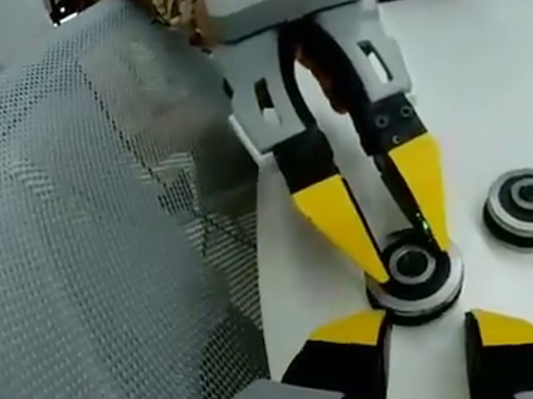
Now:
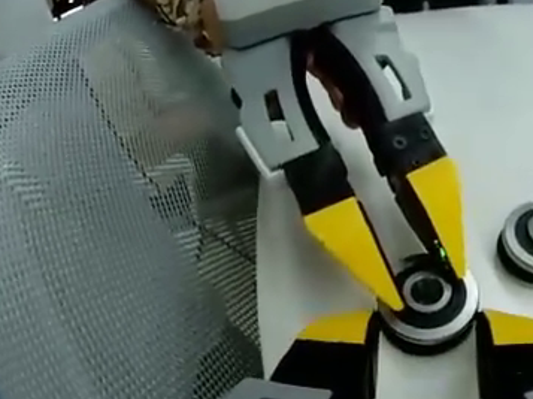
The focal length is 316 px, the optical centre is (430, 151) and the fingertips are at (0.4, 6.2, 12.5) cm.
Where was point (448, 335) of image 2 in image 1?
[432, 307]
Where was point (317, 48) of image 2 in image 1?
[305, 39]
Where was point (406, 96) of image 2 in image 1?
[389, 78]
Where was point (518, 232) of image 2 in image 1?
[502, 197]
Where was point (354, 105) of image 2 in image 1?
[341, 90]
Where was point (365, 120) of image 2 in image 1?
[352, 104]
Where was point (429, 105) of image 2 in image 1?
[410, 85]
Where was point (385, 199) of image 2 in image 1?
[372, 177]
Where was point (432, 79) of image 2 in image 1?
[418, 62]
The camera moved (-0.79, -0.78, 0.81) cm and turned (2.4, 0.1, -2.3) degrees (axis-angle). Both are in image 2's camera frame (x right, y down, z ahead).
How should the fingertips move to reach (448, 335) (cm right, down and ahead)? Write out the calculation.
Same point in image 1: (432, 307)
Lens distortion: too large to triangulate
Depth: about 10.5 cm
Right of the camera: about 0.7 cm
Down from the camera: about 6.9 cm
From the fingertips = (right, down, depth) - fingertips = (0.7, 6.9, 10.5) - (0.4, 6.2, 12.5) = (0.3, 0.7, -2.0) cm
Between the fingers? yes
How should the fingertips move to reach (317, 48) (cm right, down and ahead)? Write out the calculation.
Same point in image 1: (305, 39)
Lens distortion: too large to triangulate
Depth: about 13.6 cm
Right of the camera: about -5.3 cm
Down from the camera: about -4.8 cm
From the fingertips = (right, down, depth) - fingertips = (-5.3, -4.8, 13.6) - (0.4, 6.2, 12.5) = (-5.7, -11.0, 1.1) cm
Between the fingers? no
